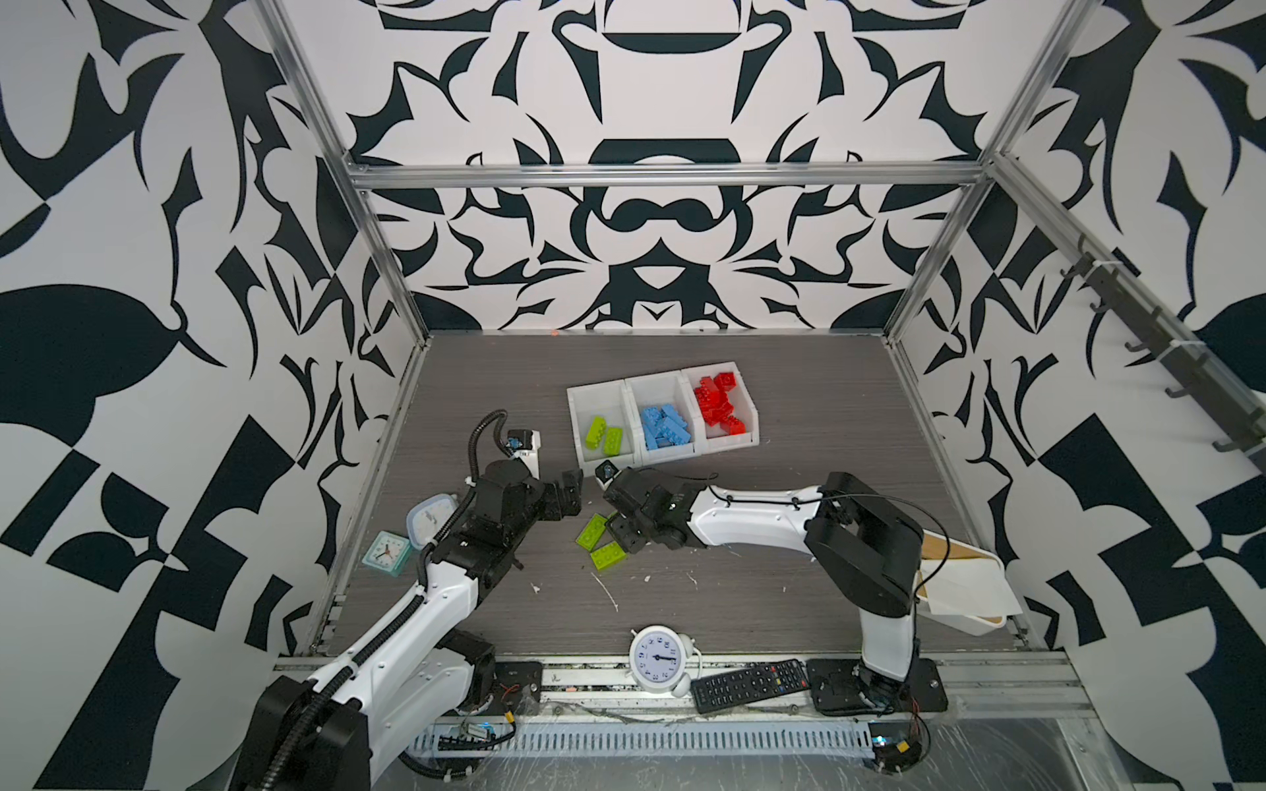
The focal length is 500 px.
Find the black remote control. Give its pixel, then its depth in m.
(744, 685), 0.744 m
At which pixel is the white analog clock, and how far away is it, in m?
(660, 654), 0.764 m
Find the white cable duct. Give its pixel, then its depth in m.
(798, 737), 0.719 m
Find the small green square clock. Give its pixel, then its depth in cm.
(390, 551), 87.2 cm
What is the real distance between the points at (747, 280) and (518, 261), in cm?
53.1
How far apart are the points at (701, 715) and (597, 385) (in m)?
0.59
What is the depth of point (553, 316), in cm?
124.2
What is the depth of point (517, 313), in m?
1.24
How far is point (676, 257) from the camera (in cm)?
113.3
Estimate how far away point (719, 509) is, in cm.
61.6
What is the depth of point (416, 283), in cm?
116.5
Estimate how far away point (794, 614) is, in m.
0.83
